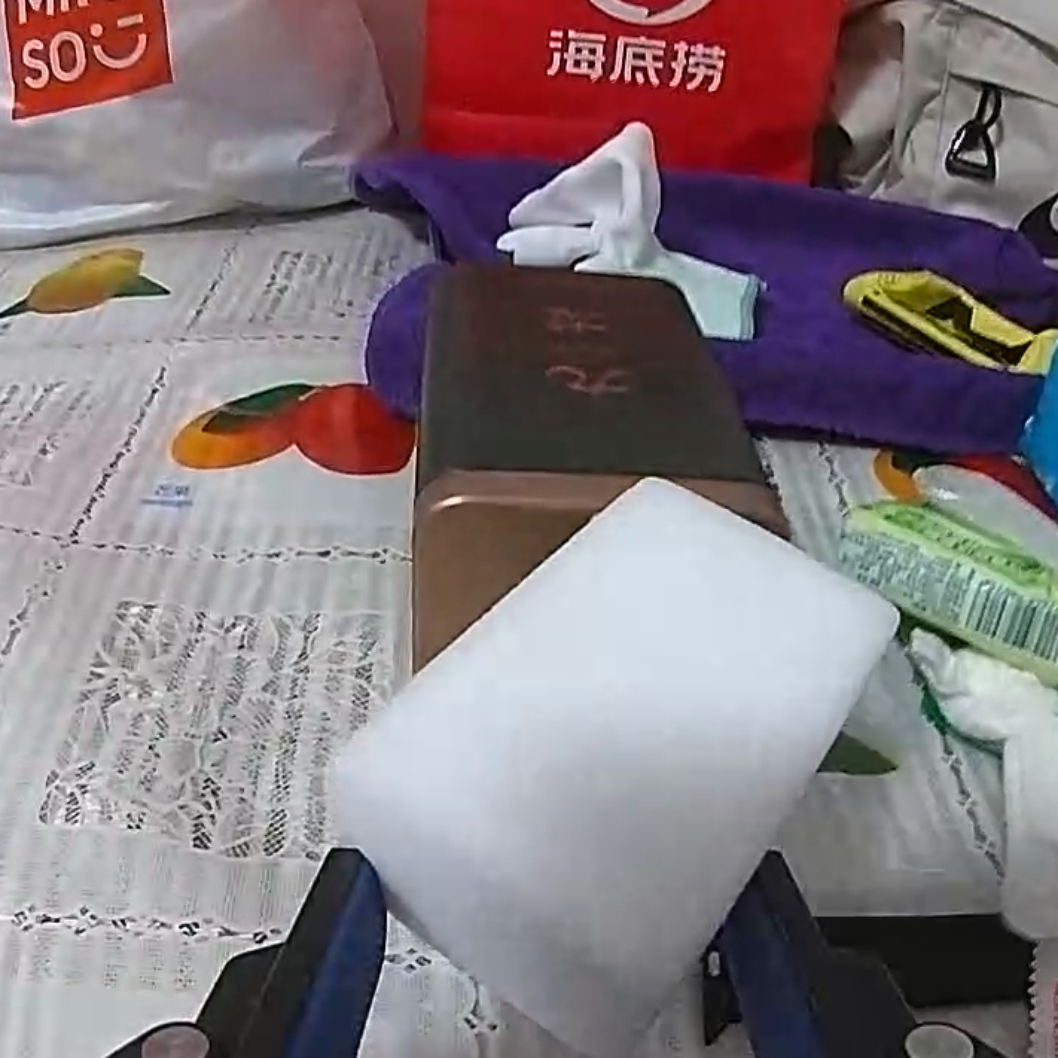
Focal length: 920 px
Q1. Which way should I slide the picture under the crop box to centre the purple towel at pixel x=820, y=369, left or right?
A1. Left.

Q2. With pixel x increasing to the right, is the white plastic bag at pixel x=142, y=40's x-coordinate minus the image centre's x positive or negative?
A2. Negative.

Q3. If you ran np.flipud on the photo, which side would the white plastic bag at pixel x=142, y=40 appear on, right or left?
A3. Left.

